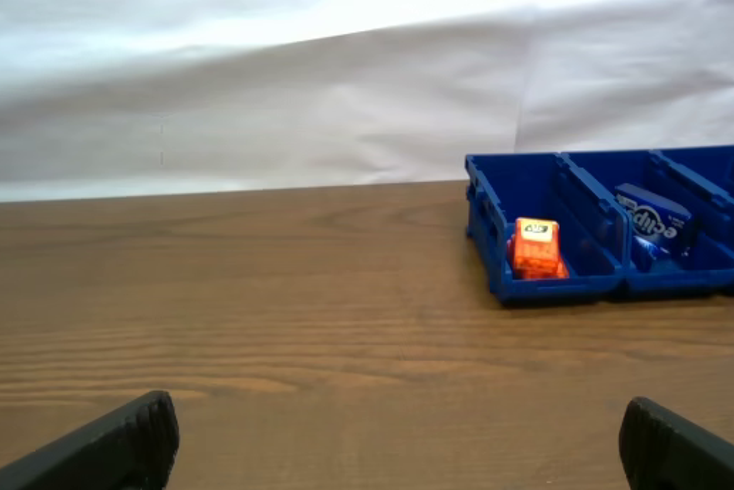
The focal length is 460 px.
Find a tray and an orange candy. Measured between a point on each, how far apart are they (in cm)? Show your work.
Tray: at (591, 281), depth ≈ 36.7 cm
Orange candy: at (537, 246), depth ≈ 38.8 cm
Difference in the image plane ≈ 4.6 cm
Depth difference = 38.8 - 36.7 = 2.1 cm
Straight-line distance = sqrt(difference in the image plane^2 + depth difference^2) = sqrt(4.6^2 + 2.1^2) = 5.1 cm
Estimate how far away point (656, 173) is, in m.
0.459
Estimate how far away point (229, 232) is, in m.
0.517
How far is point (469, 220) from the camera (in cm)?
48.2
